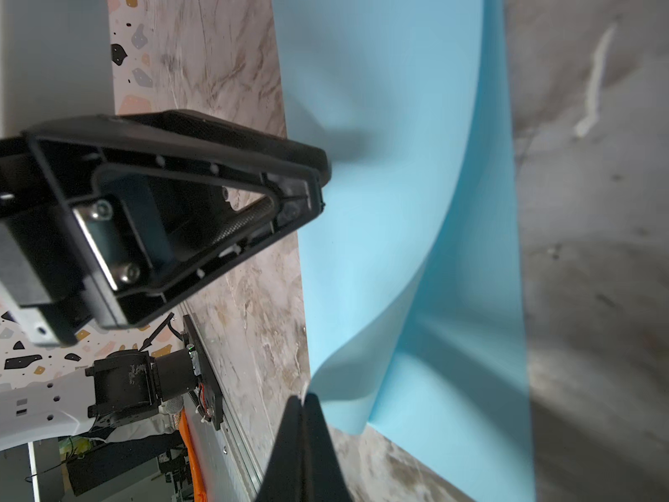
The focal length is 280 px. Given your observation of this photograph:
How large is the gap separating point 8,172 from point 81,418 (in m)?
0.372

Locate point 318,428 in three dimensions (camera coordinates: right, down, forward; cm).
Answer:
(-0.5, 4.5, 7.6)

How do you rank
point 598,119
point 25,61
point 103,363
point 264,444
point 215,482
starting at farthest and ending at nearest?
point 215,482 > point 103,363 > point 264,444 > point 25,61 > point 598,119

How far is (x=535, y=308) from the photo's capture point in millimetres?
74

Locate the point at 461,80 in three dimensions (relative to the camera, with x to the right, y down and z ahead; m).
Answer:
(0.031, -0.040, 0.074)

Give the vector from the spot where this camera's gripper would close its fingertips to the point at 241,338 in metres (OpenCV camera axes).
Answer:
(-0.080, 0.030, 0.171)

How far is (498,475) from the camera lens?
8.8cm

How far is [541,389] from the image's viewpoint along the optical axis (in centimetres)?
7.7

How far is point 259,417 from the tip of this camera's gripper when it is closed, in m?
0.195

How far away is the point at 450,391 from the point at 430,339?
0.016 m

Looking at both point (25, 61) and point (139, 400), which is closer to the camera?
point (25, 61)

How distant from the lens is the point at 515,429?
83mm

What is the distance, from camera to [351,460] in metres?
0.147

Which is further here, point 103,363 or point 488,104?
point 103,363

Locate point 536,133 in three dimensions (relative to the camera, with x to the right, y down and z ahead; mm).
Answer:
(44, -25, 68)

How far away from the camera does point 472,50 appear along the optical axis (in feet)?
0.238

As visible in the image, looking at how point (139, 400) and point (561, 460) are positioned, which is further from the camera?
point (139, 400)

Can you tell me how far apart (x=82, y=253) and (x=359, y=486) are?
0.157 metres

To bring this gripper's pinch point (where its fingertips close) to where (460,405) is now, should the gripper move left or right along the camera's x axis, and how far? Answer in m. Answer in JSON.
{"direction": "right", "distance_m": 0.051}

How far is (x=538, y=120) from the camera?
6.8 cm

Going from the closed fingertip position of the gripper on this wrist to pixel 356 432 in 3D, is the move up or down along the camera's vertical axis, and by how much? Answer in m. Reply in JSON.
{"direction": "down", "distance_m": 0.030}

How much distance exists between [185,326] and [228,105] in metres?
0.400

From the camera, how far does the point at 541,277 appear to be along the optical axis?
72mm

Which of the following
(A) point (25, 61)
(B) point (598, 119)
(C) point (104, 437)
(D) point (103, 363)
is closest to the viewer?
(B) point (598, 119)

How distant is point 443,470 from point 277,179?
108mm

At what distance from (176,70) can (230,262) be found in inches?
13.54

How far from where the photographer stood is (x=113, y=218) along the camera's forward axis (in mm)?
82
